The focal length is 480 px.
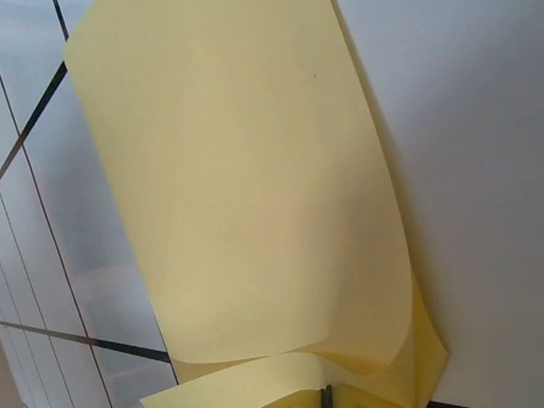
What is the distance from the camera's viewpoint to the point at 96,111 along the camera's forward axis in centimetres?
15.2

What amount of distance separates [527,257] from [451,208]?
0.011m

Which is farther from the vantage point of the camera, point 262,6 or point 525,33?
point 262,6

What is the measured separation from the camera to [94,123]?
15.7 cm

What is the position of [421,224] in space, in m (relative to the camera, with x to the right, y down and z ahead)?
(0.021, 0.003, 0.066)

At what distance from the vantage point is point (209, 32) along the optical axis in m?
0.097

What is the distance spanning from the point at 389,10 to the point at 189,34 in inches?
2.01

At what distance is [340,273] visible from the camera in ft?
0.269

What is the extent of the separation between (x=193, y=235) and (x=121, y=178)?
41 millimetres

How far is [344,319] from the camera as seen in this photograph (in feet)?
0.276

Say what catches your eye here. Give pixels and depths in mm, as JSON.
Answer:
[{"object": "sheet", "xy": [246, 174], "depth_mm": 98}]

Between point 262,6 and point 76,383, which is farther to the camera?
point 76,383

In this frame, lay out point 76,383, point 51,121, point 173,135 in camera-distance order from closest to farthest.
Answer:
point 173,135 < point 51,121 < point 76,383

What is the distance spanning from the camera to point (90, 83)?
151mm

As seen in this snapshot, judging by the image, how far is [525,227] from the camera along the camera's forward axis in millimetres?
55

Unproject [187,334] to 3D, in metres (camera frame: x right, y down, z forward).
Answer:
(-0.024, 0.038, 0.140)

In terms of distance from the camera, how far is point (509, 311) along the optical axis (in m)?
0.059

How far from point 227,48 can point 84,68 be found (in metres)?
0.075
